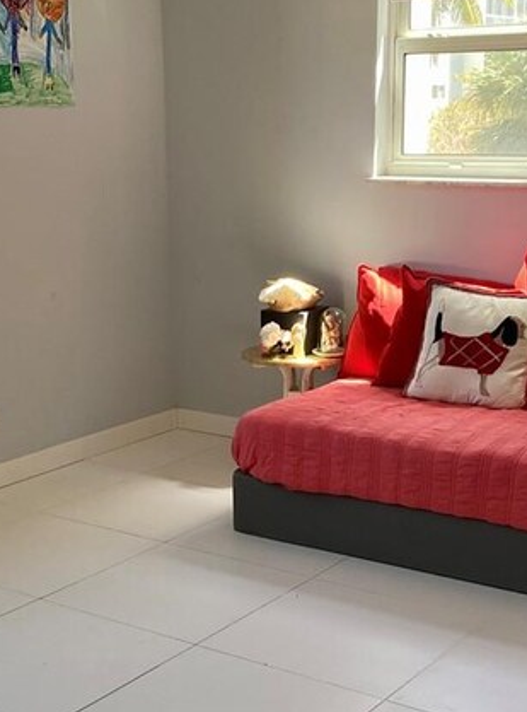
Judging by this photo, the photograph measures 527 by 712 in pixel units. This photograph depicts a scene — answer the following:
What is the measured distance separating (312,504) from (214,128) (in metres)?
1.98

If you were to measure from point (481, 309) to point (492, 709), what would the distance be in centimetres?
164

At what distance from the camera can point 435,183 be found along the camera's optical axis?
4.47m

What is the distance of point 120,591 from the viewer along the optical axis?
3414 millimetres

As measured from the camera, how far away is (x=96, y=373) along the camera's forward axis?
193 inches

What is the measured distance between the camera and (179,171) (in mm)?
5163

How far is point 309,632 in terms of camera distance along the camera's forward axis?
314 centimetres

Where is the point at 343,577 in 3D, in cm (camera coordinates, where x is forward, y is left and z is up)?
(353, -25, -69)

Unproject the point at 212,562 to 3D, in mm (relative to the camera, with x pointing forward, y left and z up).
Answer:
(3655, 165, -668)

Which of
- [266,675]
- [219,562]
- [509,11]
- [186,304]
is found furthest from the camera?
[186,304]

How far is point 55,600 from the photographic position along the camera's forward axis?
11.0 ft

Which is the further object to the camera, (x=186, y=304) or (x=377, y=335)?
(x=186, y=304)

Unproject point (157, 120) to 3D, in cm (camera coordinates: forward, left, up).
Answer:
(514, 47, 102)

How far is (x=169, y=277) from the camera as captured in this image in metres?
5.26

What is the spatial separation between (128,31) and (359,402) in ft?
6.52

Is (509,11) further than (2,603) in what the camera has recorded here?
Yes

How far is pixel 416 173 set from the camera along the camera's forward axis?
15.1 ft

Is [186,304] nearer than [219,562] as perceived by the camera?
No

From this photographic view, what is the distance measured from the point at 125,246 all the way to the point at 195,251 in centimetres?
33

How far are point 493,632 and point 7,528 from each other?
1769 millimetres

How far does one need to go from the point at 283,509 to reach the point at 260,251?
1499 millimetres

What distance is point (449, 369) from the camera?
13.1 feet

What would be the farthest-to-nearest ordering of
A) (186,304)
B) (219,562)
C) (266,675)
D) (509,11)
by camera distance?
1. (186,304)
2. (509,11)
3. (219,562)
4. (266,675)
